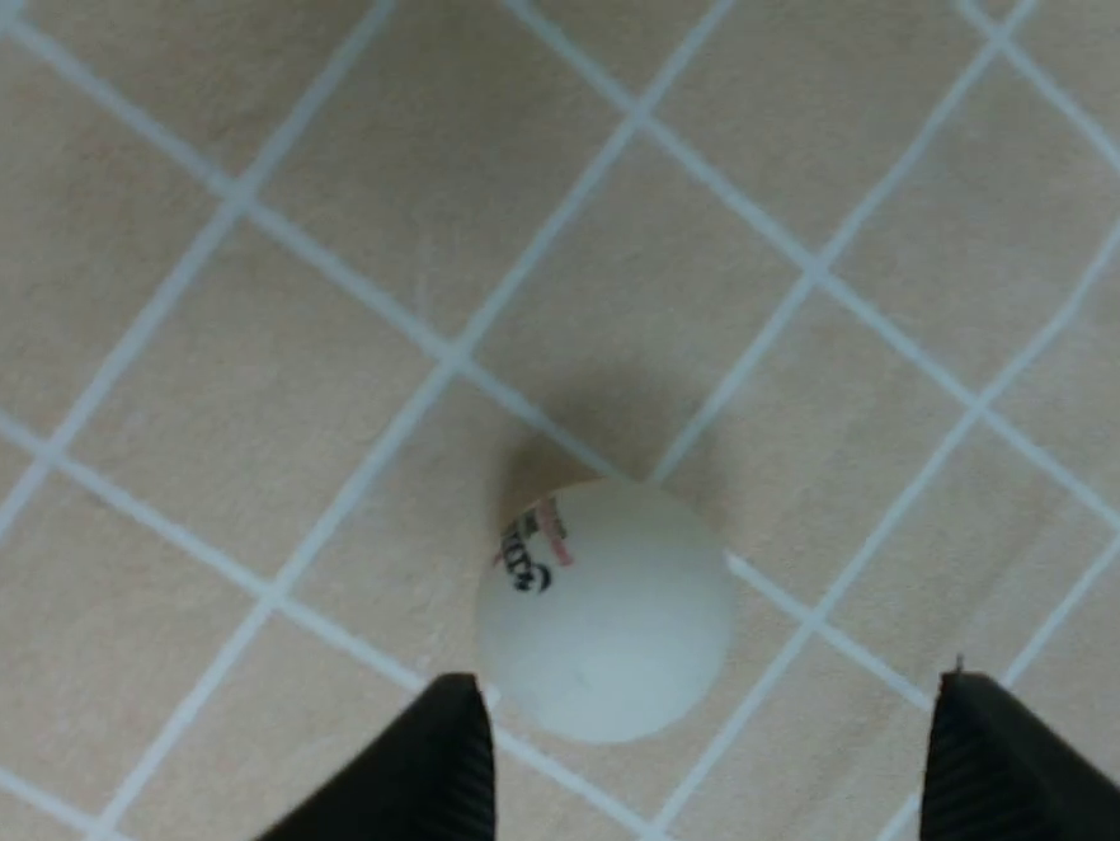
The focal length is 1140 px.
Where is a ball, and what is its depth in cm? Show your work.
Location: (607, 586)
Edge pixels: (606, 480), (606, 742)
Size in pixels = 742 - 480 = 262 px
Actual size ≈ 3.8 cm
Depth = focal length · actual size / size in pixels = 1140 · 3.8 / 262 = 16.5 cm
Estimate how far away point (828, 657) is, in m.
0.208
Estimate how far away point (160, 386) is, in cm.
17.8
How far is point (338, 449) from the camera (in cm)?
18.4
